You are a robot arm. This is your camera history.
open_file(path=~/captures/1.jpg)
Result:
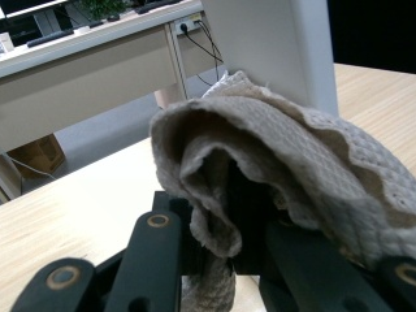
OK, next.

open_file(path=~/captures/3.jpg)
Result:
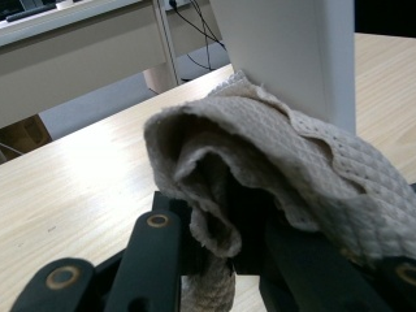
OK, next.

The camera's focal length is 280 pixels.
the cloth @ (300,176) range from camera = 7 cm
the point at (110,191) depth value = 31 cm
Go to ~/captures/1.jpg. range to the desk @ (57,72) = 137 cm
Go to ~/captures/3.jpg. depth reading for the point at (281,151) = 7 cm
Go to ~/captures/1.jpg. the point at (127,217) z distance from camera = 36 cm
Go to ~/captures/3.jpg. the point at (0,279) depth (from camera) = 24 cm
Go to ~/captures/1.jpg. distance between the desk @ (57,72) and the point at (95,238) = 132 cm
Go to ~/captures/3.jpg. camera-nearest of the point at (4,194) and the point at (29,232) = the point at (29,232)
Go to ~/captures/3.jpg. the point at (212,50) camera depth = 202 cm
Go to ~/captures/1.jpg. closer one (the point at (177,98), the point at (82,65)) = the point at (82,65)
